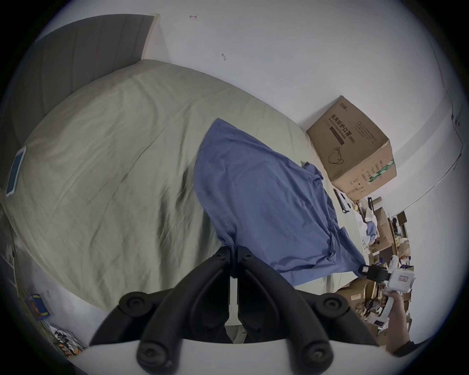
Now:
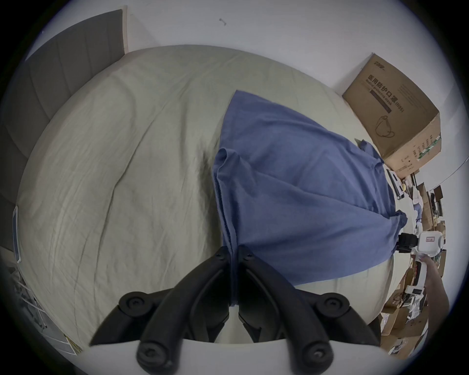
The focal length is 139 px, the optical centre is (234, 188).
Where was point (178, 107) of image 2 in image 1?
[182, 121]
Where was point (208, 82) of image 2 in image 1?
[202, 108]
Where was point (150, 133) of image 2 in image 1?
[166, 131]
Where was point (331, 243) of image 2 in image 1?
[260, 208]
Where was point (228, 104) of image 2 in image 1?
[210, 126]
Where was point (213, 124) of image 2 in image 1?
[201, 135]
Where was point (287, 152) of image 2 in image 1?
[238, 157]
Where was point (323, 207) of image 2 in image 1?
[256, 187]
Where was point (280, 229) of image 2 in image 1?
[227, 188]
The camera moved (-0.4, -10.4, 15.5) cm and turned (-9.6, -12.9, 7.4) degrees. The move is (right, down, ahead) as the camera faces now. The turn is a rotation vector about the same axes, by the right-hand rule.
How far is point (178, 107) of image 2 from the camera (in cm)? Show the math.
Same point in image 1: (182, 121)
Lens distortion: too large to triangulate
Depth ~ 21.2 cm
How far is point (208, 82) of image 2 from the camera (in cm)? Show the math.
Same point in image 1: (202, 108)
Lens distortion: too large to triangulate
Depth ~ 26.9 cm
